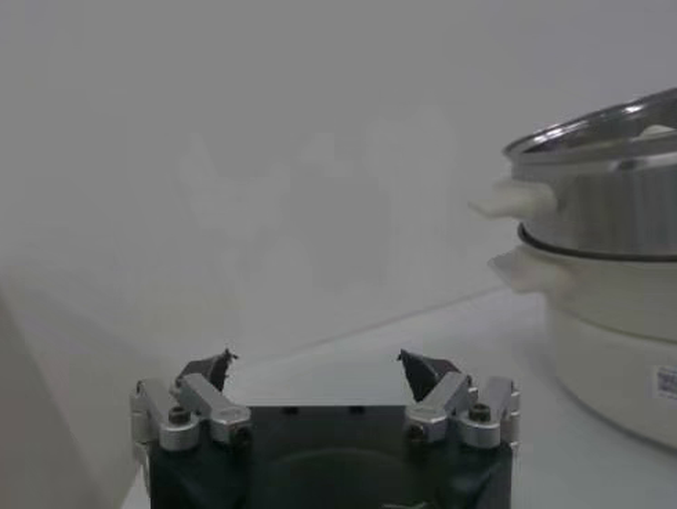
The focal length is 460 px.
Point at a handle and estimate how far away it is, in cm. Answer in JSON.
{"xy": [531, 274], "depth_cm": 35.2}
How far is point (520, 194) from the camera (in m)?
0.34
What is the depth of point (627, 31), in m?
0.61
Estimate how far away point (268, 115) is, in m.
0.62
